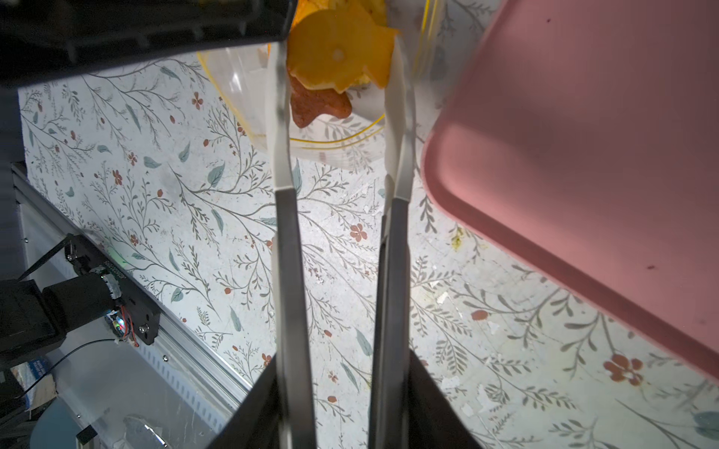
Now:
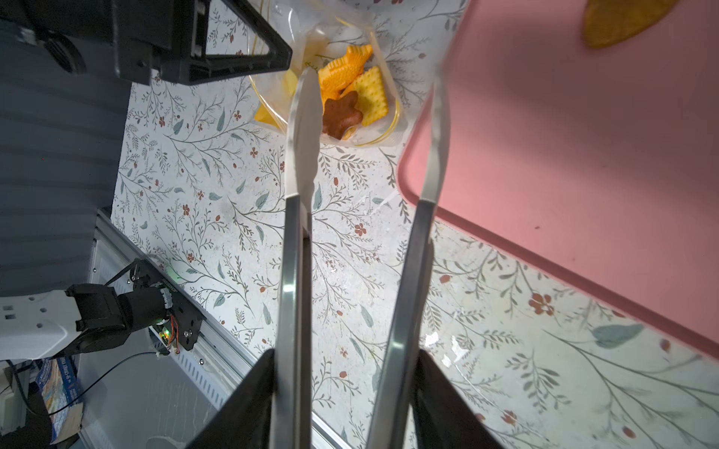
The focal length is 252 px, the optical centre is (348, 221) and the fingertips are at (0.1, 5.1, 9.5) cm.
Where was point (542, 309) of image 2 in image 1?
[623, 376]
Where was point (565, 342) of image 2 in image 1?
[648, 420]
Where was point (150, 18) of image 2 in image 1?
out of view
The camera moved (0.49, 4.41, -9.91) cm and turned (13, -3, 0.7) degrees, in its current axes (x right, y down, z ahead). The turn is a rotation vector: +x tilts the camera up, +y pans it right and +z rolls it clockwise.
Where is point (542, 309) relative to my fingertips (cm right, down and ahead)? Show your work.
Same point in image 1: (623, 376)
Lens distortion: small
With the camera's turn undone = (623, 376) rotated by (-13, 3, -0.7) degrees = (719, 481)
Parallax in x = 719 - 542 = 177 px
Pixels from centre = 719 - 348 = 371 px
Depth = (focal length × move right - pixels from centre × move ahead) / parallax = (252 × 0.49 - 371 × (-9.91)) / 177 = (123.48 - (-3676.61)) / 177 = 3800.09 / 177 = 21.5 cm
Right of the camera ≈ 16.6 cm
Down from the camera ≈ 7.1 cm
Offset = (right, down, depth) - fingertips = (16.6, 7.1, 21.5) - (0.1, 5.1, 9.5) = (16.5, 2.0, 12.0) cm
Between the fingers? no
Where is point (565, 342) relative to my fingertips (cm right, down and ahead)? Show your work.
Same point in image 1: (648, 420)
Lens distortion: small
With the camera's turn undone = (648, 420) rotated by (-13, 3, -0.7) degrees = (775, 554)
Parallax in y = 554 - 342 = 212 px
Pixels from centre = 554 - 221 = 333 px
Depth = (focal length × move down - pixels from centre × move ahead) / parallax = (252 × 4.41 - 333 × (-9.91)) / 212 = (1111.32 - (-3300.03)) / 212 = 4411.35 / 212 = 20.8 cm
Right of the camera ≈ 18.0 cm
Down from the camera ≈ 9.3 cm
Offset = (right, down, depth) - fingertips = (18.0, 9.3, 20.8) - (0.1, 5.1, 9.5) = (17.9, 4.2, 11.3) cm
Between the fingers? no
